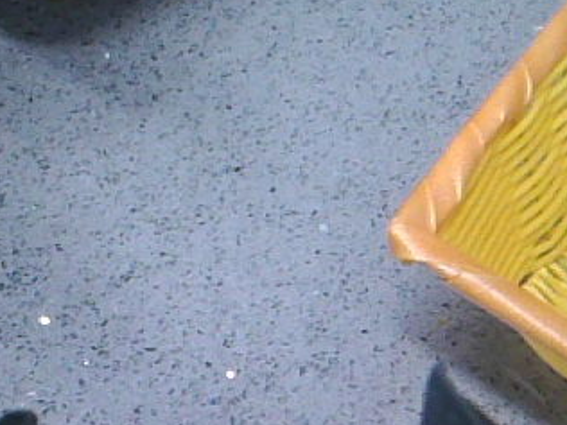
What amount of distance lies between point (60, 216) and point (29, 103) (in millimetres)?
63

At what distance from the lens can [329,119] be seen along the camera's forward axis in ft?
1.254

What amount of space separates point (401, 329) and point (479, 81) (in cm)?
12.8

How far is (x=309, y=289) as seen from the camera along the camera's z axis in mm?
335

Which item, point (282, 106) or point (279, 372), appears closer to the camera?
point (279, 372)

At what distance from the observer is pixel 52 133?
1.230 ft

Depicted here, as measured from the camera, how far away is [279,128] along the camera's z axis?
37.9 centimetres

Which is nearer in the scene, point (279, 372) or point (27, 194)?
point (279, 372)

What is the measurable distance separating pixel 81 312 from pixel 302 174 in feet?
0.349

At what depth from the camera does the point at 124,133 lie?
376mm

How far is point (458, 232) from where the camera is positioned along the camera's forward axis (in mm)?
276

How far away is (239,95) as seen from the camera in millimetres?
388

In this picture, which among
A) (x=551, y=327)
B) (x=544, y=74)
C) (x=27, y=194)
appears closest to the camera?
(x=551, y=327)

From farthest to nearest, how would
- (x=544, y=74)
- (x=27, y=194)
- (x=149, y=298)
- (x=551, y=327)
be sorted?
(x=27, y=194) > (x=149, y=298) > (x=544, y=74) > (x=551, y=327)

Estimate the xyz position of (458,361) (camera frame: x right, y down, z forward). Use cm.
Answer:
(6.2, 5.3, 32.1)

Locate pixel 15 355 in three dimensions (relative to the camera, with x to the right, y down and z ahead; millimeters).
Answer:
(-98, 53, 317)

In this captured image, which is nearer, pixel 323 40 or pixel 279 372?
pixel 279 372

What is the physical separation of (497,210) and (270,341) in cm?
9.3

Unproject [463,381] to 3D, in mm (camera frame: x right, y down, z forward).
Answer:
(63, 59, 316)

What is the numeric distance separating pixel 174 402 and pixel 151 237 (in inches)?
2.75

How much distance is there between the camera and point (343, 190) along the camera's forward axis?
14.22 inches

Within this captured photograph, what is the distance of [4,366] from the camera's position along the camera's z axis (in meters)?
0.314

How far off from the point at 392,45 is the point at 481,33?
0.136ft
